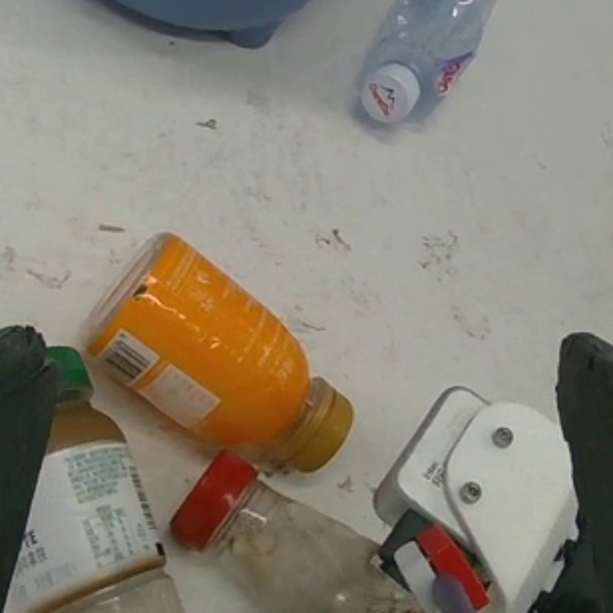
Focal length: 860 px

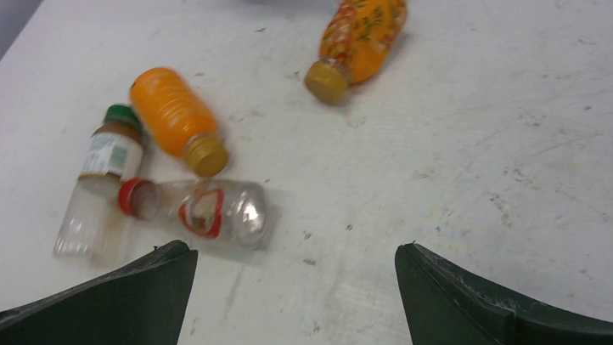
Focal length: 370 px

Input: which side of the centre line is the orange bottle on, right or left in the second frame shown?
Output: Left
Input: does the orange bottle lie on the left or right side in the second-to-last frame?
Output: Left
